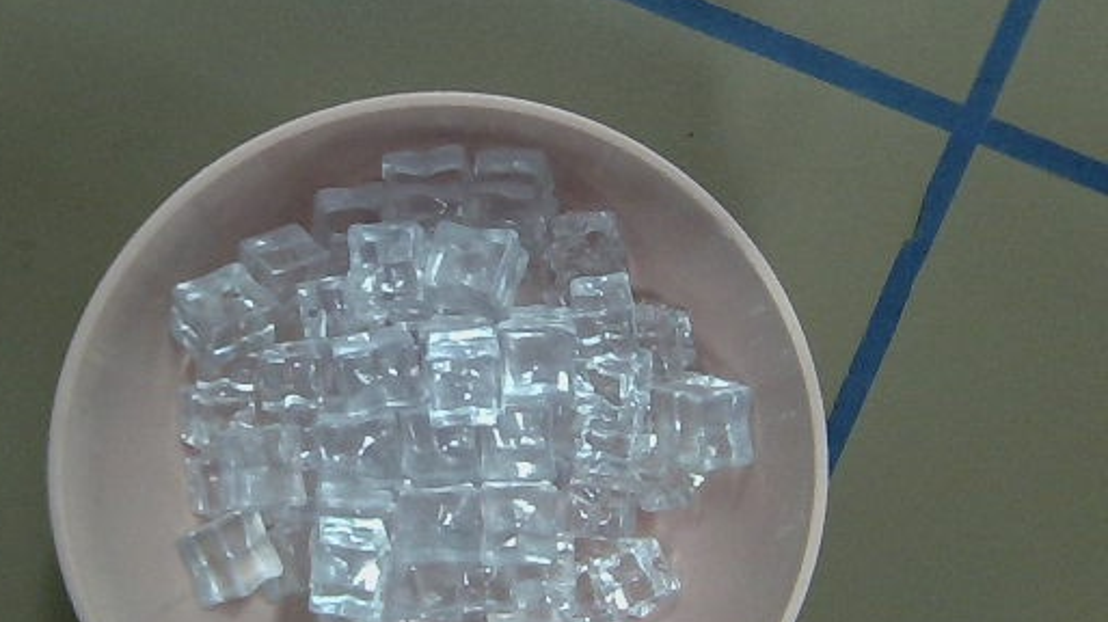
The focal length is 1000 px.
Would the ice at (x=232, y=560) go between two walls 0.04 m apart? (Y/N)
Y
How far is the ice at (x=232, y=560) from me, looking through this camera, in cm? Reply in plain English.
The ice at (x=232, y=560) has a depth from the camera of 31.1 cm.
